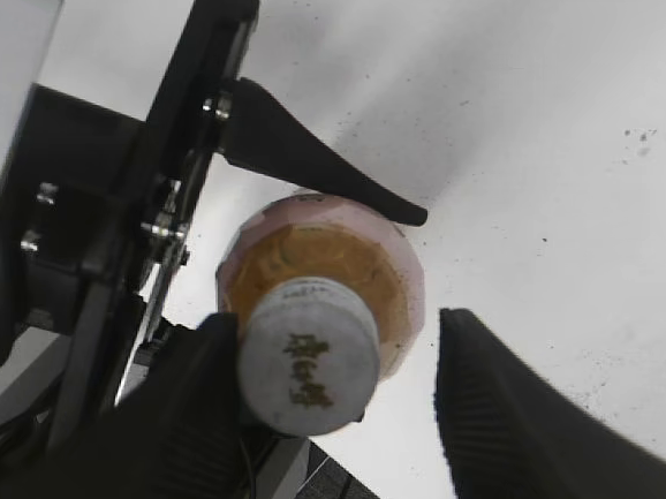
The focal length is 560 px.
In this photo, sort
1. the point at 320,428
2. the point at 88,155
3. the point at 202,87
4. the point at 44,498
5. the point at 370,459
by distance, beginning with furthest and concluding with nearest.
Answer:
the point at 370,459 > the point at 202,87 > the point at 88,155 > the point at 320,428 > the point at 44,498

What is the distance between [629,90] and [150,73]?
263 mm

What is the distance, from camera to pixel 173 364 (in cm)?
9.5

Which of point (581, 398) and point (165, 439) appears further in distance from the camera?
point (581, 398)

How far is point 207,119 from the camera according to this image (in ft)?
0.529

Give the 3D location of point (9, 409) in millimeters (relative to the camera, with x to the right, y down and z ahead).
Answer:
(-320, 158, 576)

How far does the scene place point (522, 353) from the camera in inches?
13.09

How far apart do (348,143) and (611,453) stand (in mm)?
262

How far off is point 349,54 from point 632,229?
186 mm

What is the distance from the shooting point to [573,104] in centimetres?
30.7

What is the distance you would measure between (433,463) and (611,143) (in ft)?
0.700

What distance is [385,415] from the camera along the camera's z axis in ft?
1.127

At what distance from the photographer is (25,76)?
0.289ft

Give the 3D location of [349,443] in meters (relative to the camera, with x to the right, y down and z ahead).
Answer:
(0.010, 0.117, 0.347)

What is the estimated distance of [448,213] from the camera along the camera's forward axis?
32.1 cm

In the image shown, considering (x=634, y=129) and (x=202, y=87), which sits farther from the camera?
(x=634, y=129)

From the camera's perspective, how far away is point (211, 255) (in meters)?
0.331

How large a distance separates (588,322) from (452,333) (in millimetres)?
256

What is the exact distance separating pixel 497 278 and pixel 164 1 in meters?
0.241

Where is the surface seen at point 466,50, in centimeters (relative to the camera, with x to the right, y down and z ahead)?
(7.3, -10.9, 30.6)

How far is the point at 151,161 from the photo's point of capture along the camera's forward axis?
0.149 meters

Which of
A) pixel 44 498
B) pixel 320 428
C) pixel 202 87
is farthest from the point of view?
pixel 202 87
